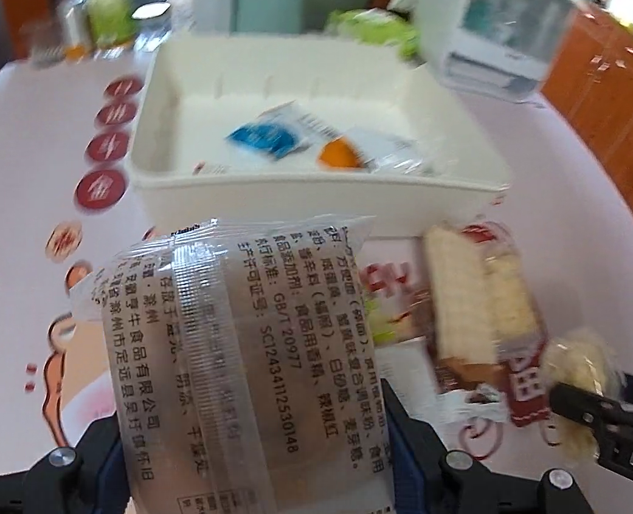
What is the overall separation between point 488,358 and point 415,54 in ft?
1.902

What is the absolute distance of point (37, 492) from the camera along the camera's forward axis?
48 millimetres

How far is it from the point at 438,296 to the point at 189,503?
0.777 feet

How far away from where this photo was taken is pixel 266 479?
79 mm

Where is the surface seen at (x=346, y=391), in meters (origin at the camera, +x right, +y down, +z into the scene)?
(0.009, 0.034, 0.092)

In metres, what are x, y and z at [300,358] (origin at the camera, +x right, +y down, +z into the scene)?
(-0.004, 0.025, 0.091)

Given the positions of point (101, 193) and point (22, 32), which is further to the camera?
point (22, 32)

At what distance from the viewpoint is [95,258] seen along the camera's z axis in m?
0.281

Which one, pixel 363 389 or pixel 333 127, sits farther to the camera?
pixel 333 127

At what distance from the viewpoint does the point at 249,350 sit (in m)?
0.087

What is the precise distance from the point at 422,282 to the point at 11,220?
0.406m

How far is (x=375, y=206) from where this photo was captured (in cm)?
30.6

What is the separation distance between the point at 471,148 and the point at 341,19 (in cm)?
36.1

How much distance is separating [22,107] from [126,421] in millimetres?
554

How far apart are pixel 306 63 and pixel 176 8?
0.880 feet

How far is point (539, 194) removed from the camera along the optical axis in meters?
0.465

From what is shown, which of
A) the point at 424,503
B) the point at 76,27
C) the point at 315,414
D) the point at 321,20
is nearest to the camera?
the point at 424,503

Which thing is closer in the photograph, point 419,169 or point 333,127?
point 419,169

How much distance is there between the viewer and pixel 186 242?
0.100 metres

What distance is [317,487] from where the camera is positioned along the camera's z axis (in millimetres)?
82

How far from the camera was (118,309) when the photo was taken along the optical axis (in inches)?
3.34

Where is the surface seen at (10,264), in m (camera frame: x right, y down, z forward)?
(-0.276, 0.001, 0.257)

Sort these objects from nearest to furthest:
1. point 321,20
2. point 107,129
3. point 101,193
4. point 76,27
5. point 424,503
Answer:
point 424,503
point 101,193
point 107,129
point 76,27
point 321,20
